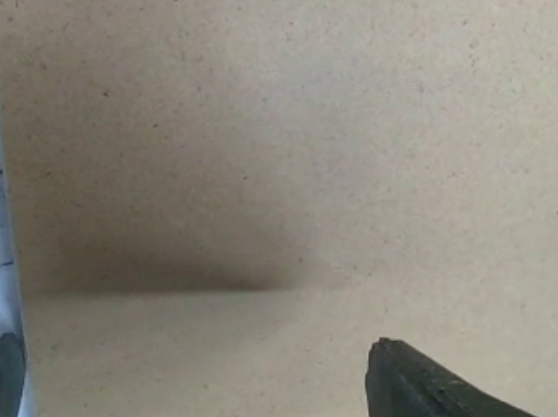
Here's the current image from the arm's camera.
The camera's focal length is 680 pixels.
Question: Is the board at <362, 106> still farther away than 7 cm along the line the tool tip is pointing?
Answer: No

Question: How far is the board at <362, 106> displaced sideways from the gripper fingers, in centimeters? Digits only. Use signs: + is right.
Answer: +3.5

